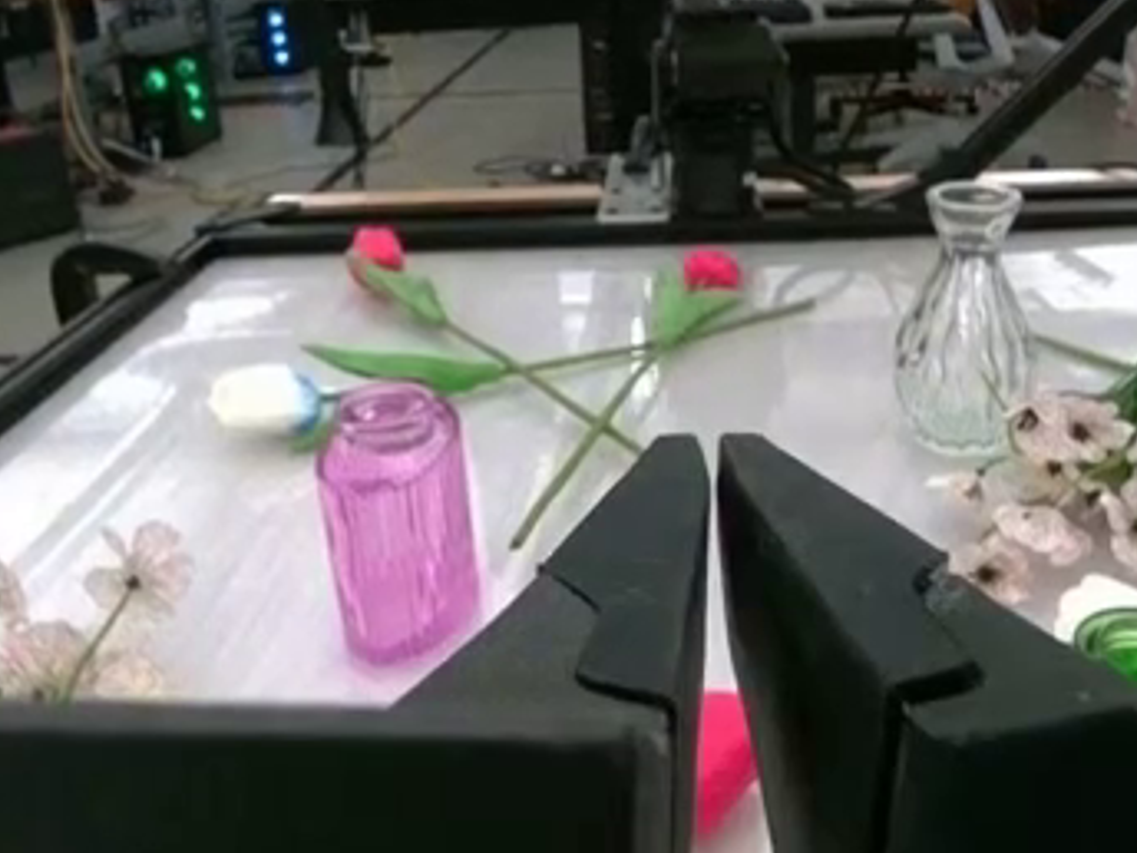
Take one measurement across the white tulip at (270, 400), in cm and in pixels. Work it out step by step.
Real size: about 5.1 cm
Endpoints: (209, 400), (318, 400)
Size in the image = 318 - 209 = 109 px
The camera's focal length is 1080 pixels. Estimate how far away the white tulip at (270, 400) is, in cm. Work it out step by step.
Depth = focal length * real size / size in the image = 1080 * 5.1 / 109 = 50.5 cm
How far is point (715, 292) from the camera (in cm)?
65.6
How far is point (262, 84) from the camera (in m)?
5.856
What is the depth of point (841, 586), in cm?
7.3
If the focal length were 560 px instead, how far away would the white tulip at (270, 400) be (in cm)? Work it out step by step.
Depth = focal length * real size / size in the image = 560 * 5.1 / 109 = 26.2 cm
